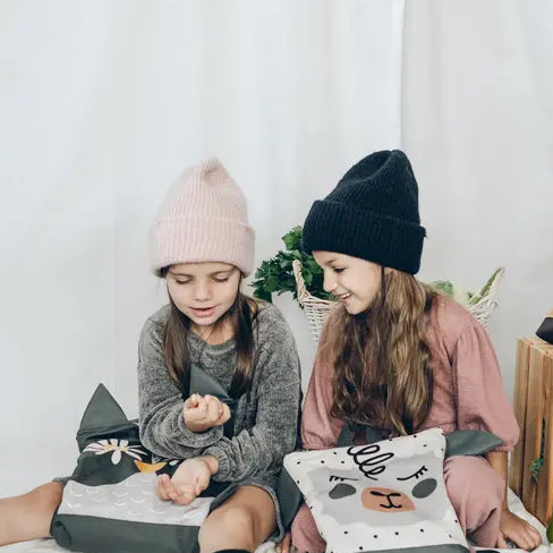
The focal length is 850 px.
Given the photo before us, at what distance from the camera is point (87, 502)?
1450mm

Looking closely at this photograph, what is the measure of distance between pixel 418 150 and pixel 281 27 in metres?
0.46

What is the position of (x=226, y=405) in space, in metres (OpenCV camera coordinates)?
(-0.09, 0.23, 1.52)

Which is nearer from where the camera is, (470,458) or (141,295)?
(470,458)

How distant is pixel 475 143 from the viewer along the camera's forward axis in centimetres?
217

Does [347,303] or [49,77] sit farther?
[49,77]

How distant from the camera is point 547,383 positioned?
1.65 m

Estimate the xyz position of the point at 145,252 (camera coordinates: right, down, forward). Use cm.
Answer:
(-33, -6, 217)

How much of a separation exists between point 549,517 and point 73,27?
5.11 feet

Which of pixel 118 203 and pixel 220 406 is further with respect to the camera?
pixel 118 203

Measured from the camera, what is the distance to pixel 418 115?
2.20 meters

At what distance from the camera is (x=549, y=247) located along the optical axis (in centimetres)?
216

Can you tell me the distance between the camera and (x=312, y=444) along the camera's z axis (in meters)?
1.58

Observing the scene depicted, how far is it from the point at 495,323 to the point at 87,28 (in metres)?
1.27

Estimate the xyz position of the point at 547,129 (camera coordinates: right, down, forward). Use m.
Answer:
(0.67, -0.36, 2.12)

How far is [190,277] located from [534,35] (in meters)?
1.11

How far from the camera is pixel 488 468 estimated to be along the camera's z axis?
4.77 feet

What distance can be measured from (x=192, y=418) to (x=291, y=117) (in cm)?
97

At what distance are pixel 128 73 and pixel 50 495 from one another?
108cm

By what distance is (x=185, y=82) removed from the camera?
7.03ft

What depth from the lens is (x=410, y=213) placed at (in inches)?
60.0
